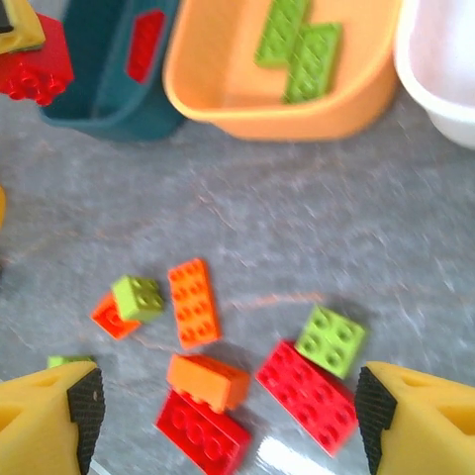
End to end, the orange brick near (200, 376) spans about 5.7 centimetres.
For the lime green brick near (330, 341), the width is 3.3 centimetres.
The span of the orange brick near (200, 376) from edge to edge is 3.0 centimetres.
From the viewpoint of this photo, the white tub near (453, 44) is 24.4 centimetres away.
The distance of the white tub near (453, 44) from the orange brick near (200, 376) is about 27.0 centimetres.
